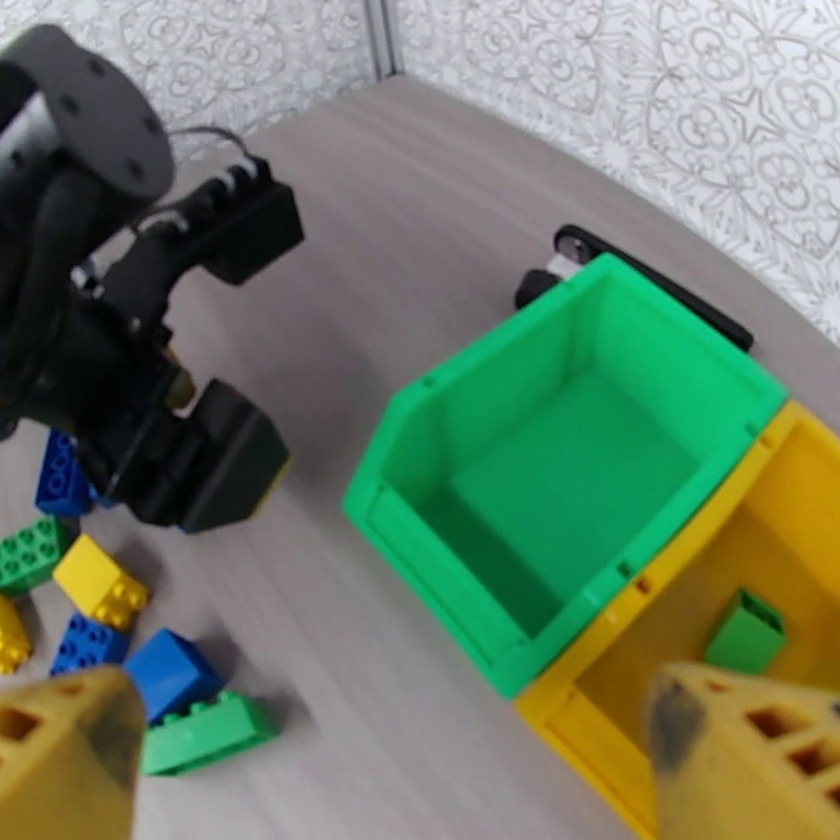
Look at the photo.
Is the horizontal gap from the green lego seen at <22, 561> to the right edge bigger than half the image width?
yes
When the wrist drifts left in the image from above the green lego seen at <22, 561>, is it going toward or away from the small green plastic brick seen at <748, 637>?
away from
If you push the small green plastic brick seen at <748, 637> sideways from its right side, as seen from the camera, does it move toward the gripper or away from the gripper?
toward the gripper
